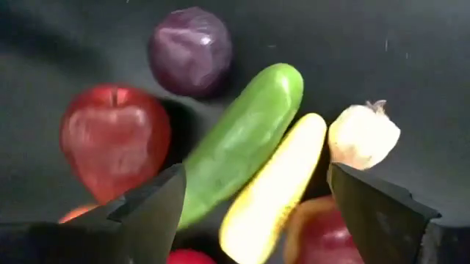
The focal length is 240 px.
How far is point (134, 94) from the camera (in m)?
0.169
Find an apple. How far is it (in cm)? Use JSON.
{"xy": [114, 127], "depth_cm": 15.8}
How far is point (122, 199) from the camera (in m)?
0.071
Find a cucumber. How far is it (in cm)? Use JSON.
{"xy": [233, 149], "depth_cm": 17.0}
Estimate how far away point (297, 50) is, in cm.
20.4
